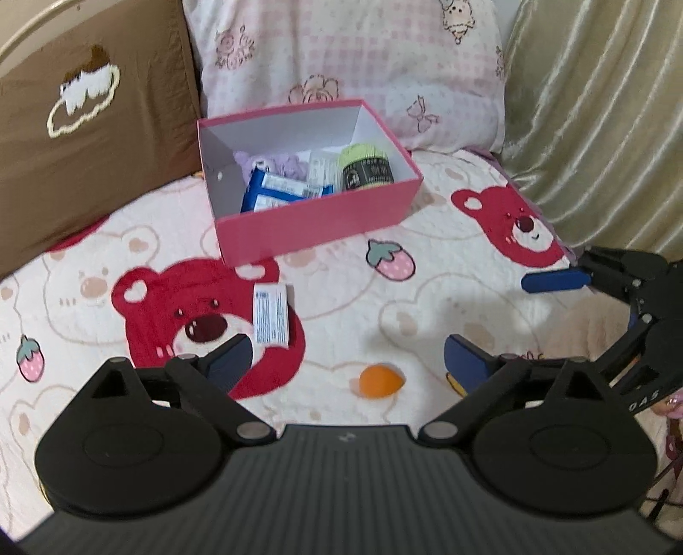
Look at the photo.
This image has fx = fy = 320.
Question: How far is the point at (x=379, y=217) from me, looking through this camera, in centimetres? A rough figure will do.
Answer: 47 cm.

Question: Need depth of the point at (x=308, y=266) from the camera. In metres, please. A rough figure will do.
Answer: 0.45 m.

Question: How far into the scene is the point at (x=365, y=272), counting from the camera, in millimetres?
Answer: 454 mm.

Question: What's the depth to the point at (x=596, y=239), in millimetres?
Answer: 679 mm.

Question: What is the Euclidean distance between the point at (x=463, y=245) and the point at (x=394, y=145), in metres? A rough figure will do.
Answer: 0.20 m.

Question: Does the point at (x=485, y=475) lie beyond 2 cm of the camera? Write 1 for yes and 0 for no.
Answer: 1

